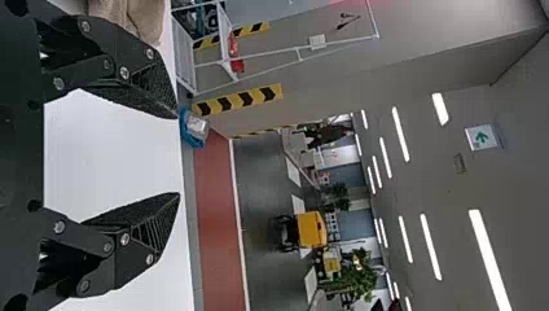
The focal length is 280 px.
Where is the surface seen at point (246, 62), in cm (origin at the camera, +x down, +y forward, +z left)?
(-78.2, 240.3, 27.4)

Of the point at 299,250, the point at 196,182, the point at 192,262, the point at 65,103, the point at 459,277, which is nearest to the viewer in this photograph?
the point at 65,103

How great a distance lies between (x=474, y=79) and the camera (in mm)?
2518

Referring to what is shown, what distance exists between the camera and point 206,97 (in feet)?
7.895

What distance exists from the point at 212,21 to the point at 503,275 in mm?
4096

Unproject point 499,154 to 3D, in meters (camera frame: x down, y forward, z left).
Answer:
(0.006, 2.772, -2.194)

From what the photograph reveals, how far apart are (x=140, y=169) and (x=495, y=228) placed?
3.840 m

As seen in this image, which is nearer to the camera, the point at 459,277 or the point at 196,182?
the point at 196,182

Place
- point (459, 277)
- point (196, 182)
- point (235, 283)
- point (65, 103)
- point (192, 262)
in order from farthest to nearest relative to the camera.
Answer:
point (459, 277) > point (235, 283) > point (196, 182) > point (192, 262) > point (65, 103)

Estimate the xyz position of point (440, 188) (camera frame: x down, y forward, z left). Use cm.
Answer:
(55.9, 455.5, -264.3)

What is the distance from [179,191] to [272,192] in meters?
4.367

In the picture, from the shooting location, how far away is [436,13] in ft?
6.893

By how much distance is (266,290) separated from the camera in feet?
11.491

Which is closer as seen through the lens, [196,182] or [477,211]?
[196,182]

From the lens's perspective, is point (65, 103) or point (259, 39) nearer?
point (65, 103)

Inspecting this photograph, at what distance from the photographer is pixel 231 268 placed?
104.33 inches

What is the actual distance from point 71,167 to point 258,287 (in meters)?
3.304

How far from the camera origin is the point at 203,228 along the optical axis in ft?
7.583

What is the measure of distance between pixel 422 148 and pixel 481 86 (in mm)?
2405

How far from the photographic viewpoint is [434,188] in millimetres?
4890

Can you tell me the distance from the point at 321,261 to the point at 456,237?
4682mm

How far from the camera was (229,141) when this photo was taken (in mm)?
3289

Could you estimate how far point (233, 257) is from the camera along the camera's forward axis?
2.749m
